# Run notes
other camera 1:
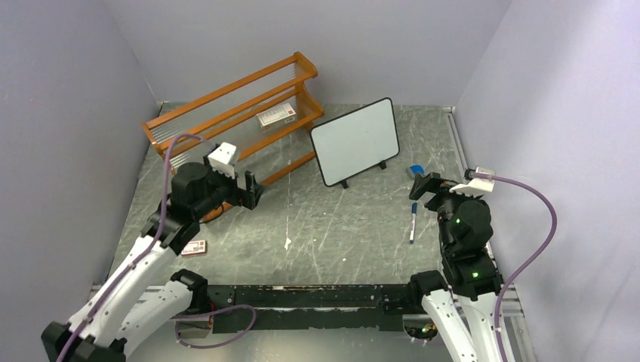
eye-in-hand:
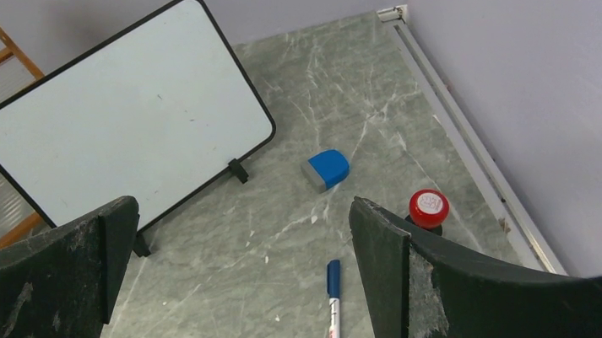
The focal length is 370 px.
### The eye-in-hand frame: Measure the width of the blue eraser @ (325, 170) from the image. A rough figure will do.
I'd say 56 millimeters.

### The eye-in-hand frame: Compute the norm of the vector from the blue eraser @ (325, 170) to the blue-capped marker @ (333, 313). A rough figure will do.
I'd say 168 millimeters.

